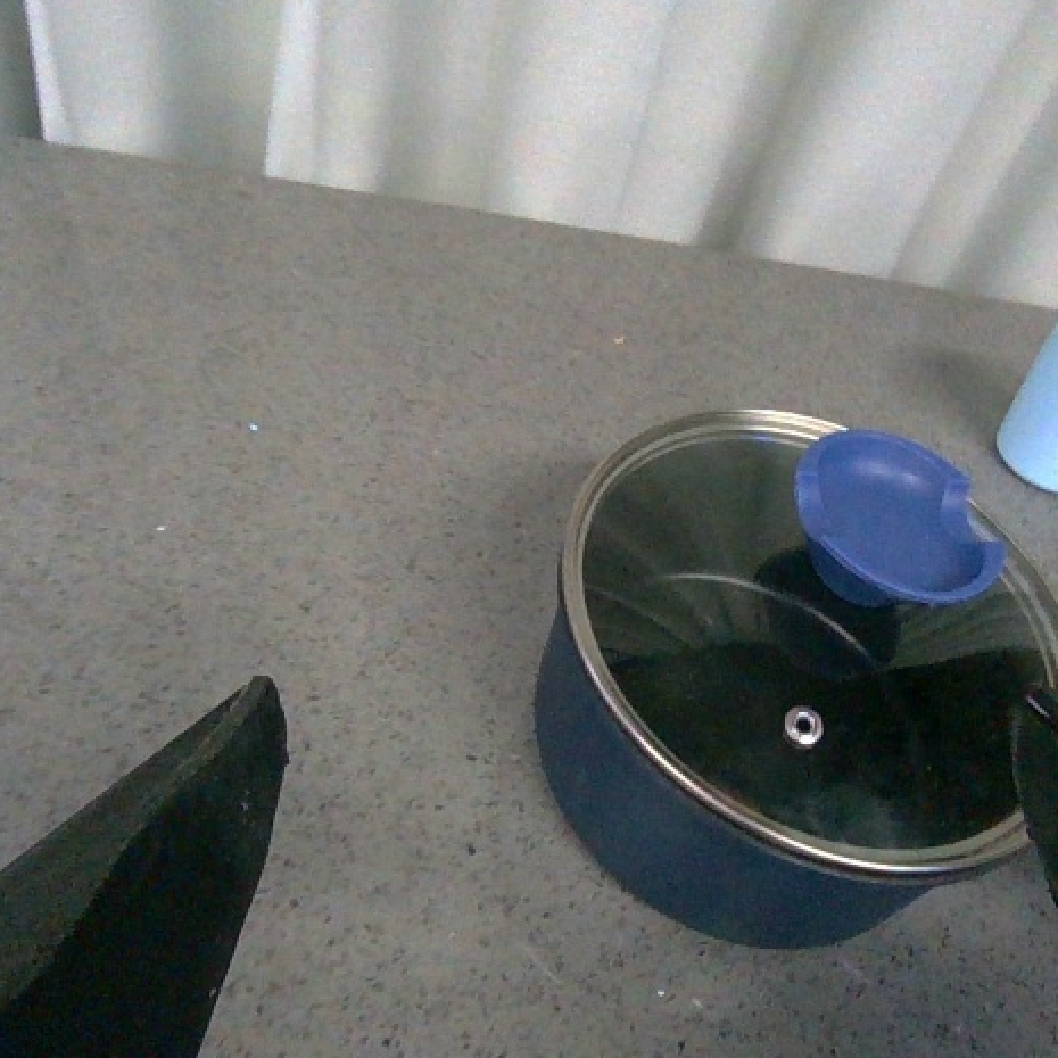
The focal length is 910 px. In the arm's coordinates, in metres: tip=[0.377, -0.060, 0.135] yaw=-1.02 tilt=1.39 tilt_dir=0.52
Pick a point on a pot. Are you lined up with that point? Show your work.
Pot: at (715, 842)
Going straight down, the gripper lands: below the image
Offset right in the image: about 0.061 m
Offset up in the image: about 0.062 m
Image right, in the arm's axes = (cos(yaw), sin(yaw)) = (cos(-1.02), sin(-1.02)) = (0.523, -0.852)
Image up, in the arm's axes = (-sin(yaw), cos(yaw)) = (0.852, 0.523)
Move = offset right * image right + offset up * image up = 0.061 * (0.523, -0.852) + 0.062 * (0.852, 0.523) = (0.085, -0.020) m
New position = tip + move = (0.377, -0.060) + (0.085, -0.020) = (0.462, -0.080) m
Length of the move = sqrt(0.085^2 + (-0.020)^2) = 0.087 m
Lined up (within 0.02 m)? 0.087 >= 0.02, so no
